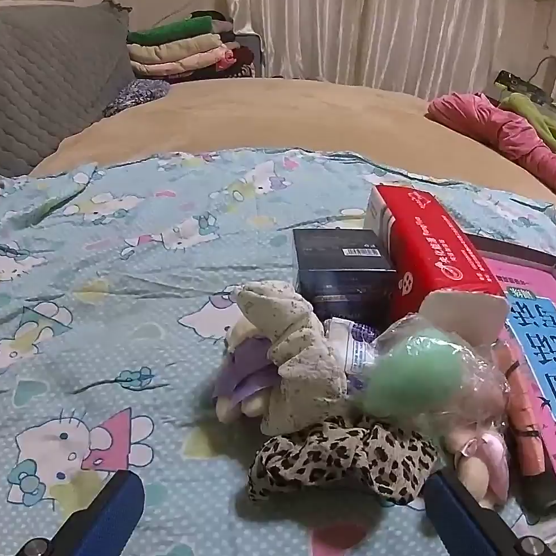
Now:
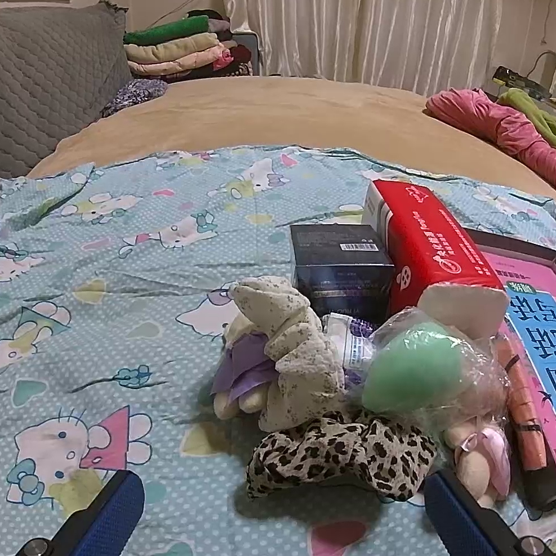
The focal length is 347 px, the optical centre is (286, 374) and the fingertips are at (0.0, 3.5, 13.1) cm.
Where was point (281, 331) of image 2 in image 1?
[284, 336]
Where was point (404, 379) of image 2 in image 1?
[405, 385]
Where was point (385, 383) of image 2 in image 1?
[386, 389]
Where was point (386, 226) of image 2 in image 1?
[388, 231]
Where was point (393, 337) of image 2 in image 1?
[395, 343]
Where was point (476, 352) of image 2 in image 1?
[477, 359]
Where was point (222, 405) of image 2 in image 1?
[224, 409]
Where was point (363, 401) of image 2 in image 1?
[365, 406]
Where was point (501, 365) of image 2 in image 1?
[501, 371]
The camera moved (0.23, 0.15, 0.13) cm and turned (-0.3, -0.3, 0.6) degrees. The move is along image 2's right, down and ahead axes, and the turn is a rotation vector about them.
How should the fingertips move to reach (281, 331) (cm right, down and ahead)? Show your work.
Same point in image 1: (284, 336)
Lens distortion: small
With the camera's turn undone = (284, 336) rotated by (0.3, 0.3, -0.6) degrees = (285, 334)
Parallax in x = 285 - 281 = 4 px, too small to triangulate
Depth by eye ~ 17.2 cm
Right of the camera = (x - centre x) * depth / focal length = (281 - 286) * 17.2 / 347 = -0.2 cm
Down from the camera = (y - centre y) * depth / focal length = (331 - 374) * 17.2 / 347 = -2.1 cm
Offset = (right, down, depth) - fingertips = (-0.2, -2.1, 17.2) - (0.0, 3.5, 13.1) = (-0.2, -5.6, 4.1) cm
Is that point where the fingertips would close? no
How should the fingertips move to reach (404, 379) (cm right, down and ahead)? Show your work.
Same point in image 1: (405, 385)
Lens distortion: small
With the camera's turn undone = (405, 385) rotated by (0.3, 0.3, -0.6) degrees = (407, 382)
Parallax in x = 407 - 404 = 3 px, too small to triangulate
Depth by eye ~ 16.2 cm
Right of the camera ~ 5.7 cm
Down from the camera ~ 0.3 cm
Offset = (right, down, depth) - fingertips = (5.7, 0.3, 16.2) - (0.0, 3.5, 13.1) = (5.7, -3.2, 3.1) cm
Is that point where the fingertips would close? no
